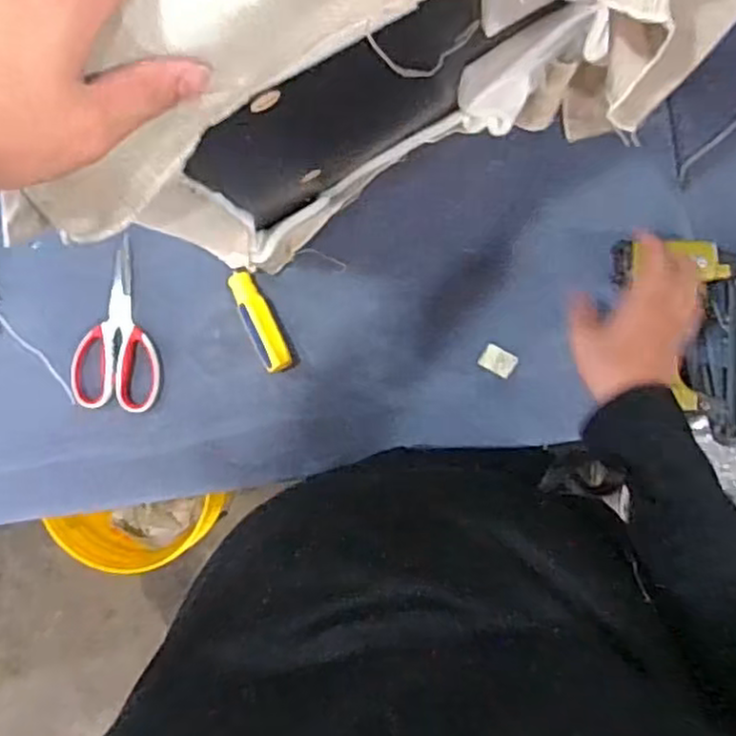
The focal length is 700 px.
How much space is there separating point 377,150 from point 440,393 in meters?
0.259

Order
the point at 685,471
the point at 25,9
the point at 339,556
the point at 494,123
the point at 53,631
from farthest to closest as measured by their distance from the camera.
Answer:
1. the point at 53,631
2. the point at 494,123
3. the point at 685,471
4. the point at 339,556
5. the point at 25,9

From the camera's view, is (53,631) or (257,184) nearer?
(257,184)

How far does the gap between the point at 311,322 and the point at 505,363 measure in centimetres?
21.2

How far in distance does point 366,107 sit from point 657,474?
42.1cm

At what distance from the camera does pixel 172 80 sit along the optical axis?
307 mm

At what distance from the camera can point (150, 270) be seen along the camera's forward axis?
767 millimetres

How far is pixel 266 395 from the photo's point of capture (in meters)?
0.769

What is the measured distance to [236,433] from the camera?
30.74 inches

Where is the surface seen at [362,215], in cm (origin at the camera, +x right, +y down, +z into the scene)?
(-0.6, -16.3, 75.2)

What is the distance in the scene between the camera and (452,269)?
0.748m

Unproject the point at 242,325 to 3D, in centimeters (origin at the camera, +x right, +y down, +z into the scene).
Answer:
(-13.5, -4.6, 75.8)

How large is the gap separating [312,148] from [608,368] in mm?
350

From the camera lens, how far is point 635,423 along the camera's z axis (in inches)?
21.47

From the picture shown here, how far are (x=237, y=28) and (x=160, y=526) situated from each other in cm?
118.6

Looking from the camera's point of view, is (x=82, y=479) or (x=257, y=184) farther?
(x=82, y=479)

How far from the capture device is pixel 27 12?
0.253m

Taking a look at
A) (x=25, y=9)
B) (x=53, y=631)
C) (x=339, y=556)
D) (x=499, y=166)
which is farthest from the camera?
(x=53, y=631)

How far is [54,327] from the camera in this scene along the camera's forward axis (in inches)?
31.28

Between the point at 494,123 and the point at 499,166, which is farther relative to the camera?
the point at 499,166

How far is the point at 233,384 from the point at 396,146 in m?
0.306

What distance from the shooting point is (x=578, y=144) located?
0.733 meters

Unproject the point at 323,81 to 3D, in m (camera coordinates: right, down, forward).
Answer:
(-0.041, -0.267, 0.652)
